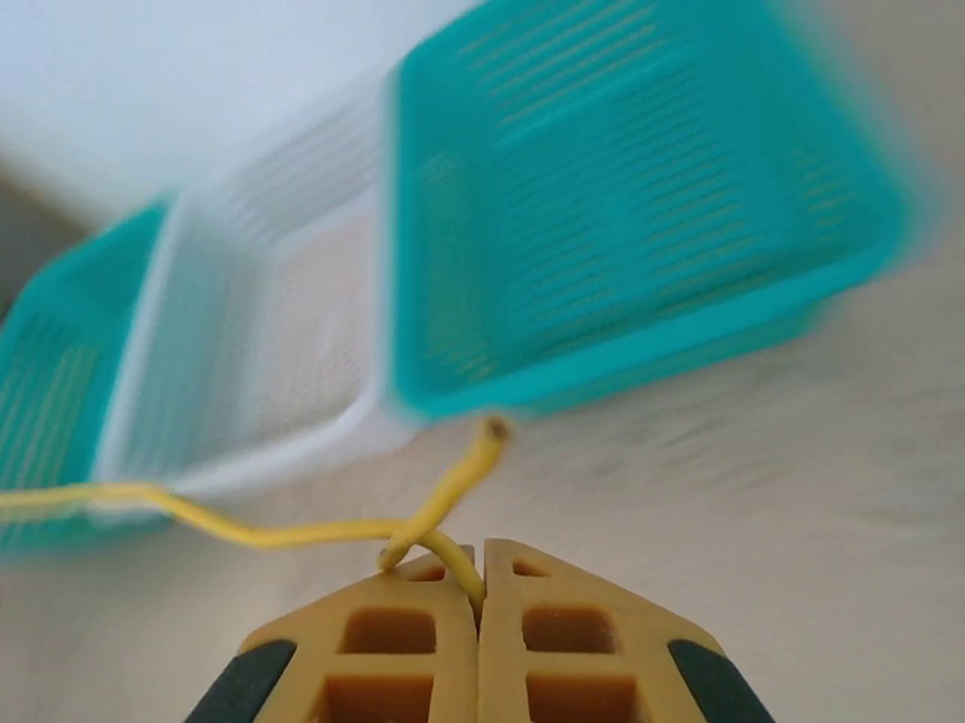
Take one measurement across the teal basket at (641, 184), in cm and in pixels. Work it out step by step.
Actual size ≈ 29.1 cm
Edge pixels: (391, 210), (915, 203)
Size in pixels = √((915 - 391)² + (210 - 203)²) = 524 px
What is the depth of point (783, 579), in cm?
29.3
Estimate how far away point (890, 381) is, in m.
0.31
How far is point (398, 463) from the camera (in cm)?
44.2
